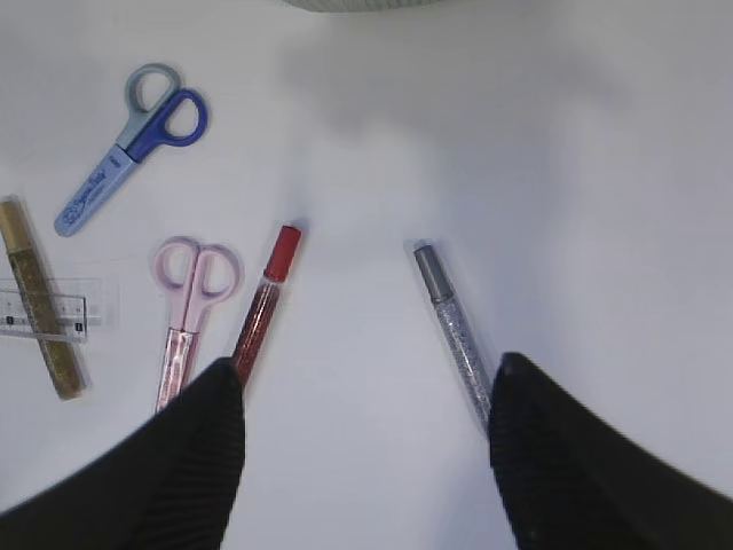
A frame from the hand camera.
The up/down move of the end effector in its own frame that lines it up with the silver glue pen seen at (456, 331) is 10 cm down.
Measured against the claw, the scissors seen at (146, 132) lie left.
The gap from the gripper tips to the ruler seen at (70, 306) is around 31 cm.
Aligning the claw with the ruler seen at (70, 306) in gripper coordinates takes 18 cm left and 11 cm down.
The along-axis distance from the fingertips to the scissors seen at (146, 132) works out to 24 cm.
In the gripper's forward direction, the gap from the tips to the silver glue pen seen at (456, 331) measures 18 cm.
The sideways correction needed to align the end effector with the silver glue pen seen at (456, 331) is 6 cm right.
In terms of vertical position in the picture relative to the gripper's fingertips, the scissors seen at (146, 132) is further up.
